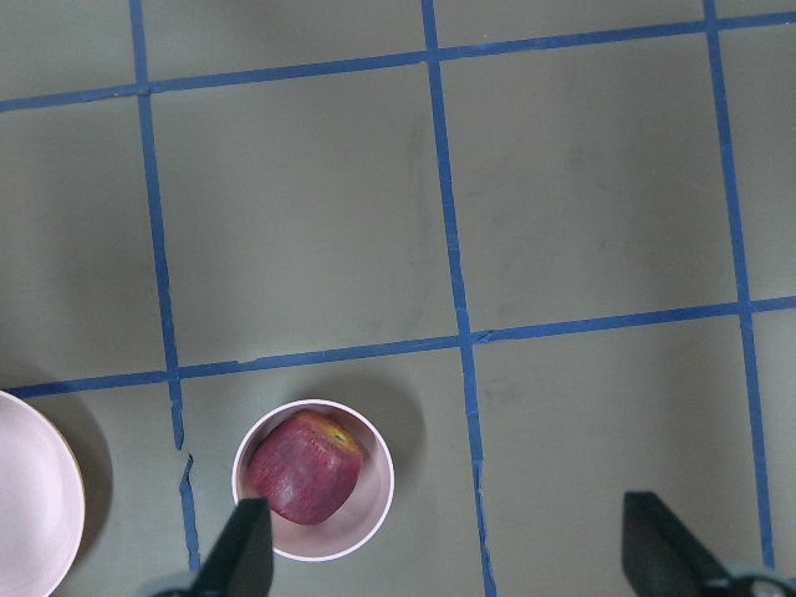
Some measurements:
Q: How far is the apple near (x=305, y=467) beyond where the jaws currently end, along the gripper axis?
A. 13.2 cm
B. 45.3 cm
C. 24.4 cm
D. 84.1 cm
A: C
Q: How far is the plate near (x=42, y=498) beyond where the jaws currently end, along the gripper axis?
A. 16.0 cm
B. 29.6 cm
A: B
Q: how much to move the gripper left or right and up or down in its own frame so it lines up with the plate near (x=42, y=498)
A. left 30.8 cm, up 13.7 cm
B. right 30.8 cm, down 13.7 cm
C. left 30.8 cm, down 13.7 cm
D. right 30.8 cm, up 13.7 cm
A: C
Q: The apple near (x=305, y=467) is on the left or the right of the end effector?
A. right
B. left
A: B
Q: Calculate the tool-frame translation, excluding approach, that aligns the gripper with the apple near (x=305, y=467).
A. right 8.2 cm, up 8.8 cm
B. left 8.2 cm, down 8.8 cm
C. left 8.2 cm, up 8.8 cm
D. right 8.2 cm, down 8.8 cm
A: B
